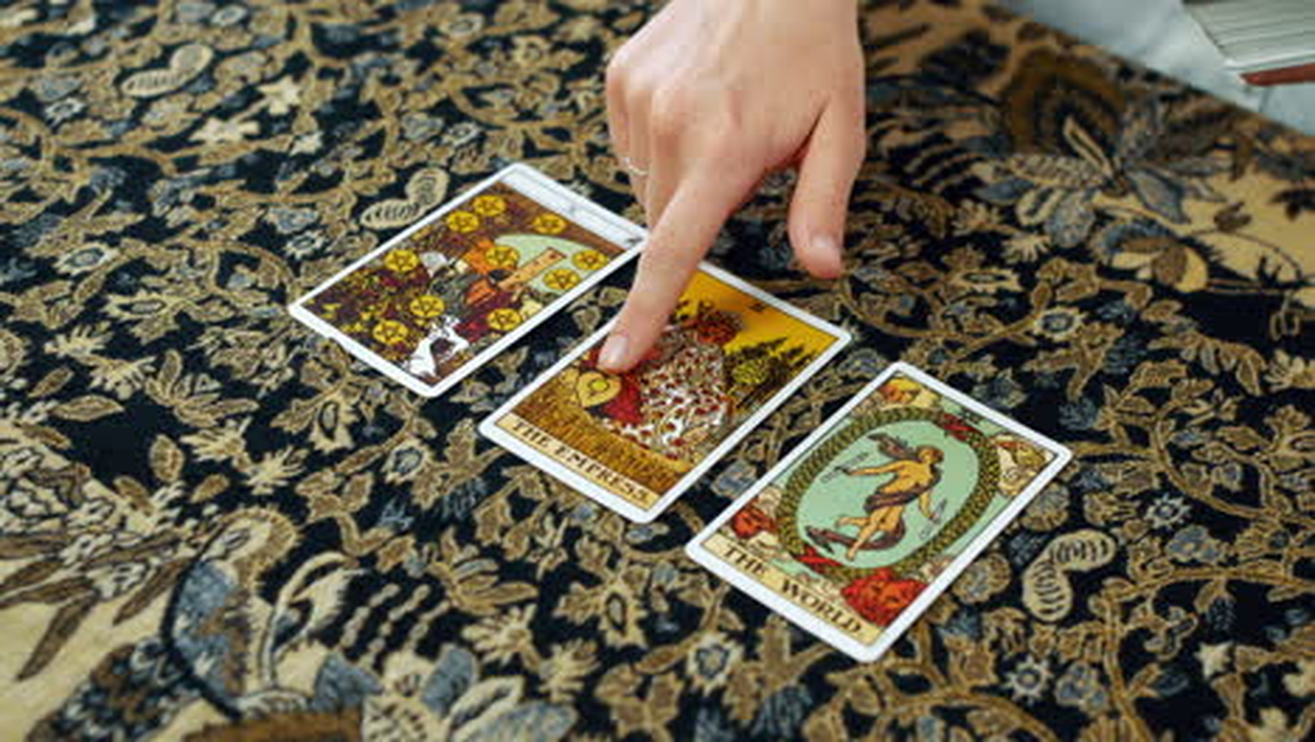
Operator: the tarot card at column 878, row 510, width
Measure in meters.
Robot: 0.065 m
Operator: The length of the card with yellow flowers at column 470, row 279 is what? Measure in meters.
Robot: 0.109 m
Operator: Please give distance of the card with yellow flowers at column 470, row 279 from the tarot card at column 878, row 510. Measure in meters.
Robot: 0.175 m
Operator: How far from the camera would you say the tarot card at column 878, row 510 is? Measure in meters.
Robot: 0.677 m
